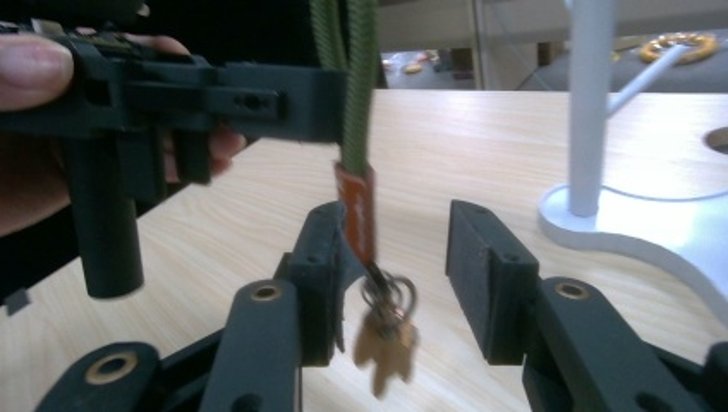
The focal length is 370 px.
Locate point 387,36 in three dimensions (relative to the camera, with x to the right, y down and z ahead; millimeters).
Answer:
(117, -826, 1821)

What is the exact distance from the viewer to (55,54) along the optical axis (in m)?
0.102

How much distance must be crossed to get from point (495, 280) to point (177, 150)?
0.491 ft

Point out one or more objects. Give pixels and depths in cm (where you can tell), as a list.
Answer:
- metal ring (390, 297)
- blurred brass key (383, 349): 14.2 cm

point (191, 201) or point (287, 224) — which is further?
point (191, 201)

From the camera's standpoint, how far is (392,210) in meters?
0.345

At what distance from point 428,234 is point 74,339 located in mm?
325

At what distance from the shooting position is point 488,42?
1.576 metres

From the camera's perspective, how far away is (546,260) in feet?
0.825

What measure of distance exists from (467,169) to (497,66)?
1498 millimetres

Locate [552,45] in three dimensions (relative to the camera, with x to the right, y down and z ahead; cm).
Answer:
(93.3, -79.3, 183.3)

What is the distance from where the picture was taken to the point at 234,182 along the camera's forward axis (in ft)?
1.594

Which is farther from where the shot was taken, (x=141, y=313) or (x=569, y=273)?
(x=141, y=313)

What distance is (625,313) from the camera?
0.207 m

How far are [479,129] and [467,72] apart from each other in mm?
1662

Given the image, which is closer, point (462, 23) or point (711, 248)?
point (711, 248)

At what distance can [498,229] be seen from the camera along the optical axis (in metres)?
0.086

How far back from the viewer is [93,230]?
0.168 metres
